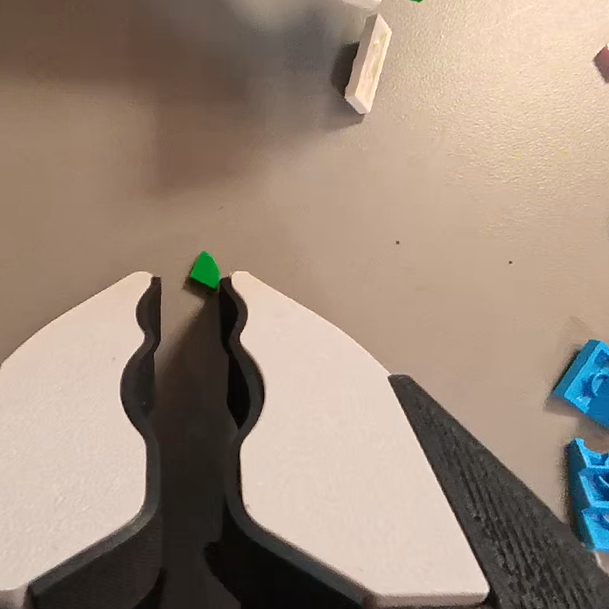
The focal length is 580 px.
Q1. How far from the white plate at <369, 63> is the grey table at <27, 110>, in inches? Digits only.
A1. 3.6

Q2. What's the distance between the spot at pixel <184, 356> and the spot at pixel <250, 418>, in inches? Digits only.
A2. 2.2

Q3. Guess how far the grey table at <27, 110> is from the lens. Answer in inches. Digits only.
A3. 5.8

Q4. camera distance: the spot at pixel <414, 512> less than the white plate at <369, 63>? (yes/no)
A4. Yes

